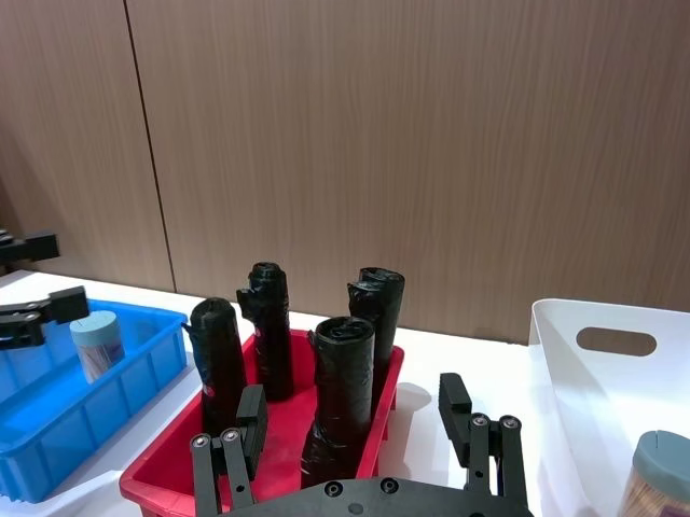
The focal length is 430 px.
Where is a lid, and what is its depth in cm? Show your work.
Pixel: (662, 452)
Opposite edges: (661, 431), (661, 491)
Apparent size = 491 - 431 = 60 px
Actual size ≈ 4.6 cm
Distance from the camera = focal length * actual size / apparent size = 430 * 4.6 / 60 = 33.0 cm
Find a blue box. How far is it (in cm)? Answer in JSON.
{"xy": [58, 417], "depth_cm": 37.3}
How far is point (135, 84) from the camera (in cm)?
64.5
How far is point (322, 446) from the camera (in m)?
0.352
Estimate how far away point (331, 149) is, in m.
0.589
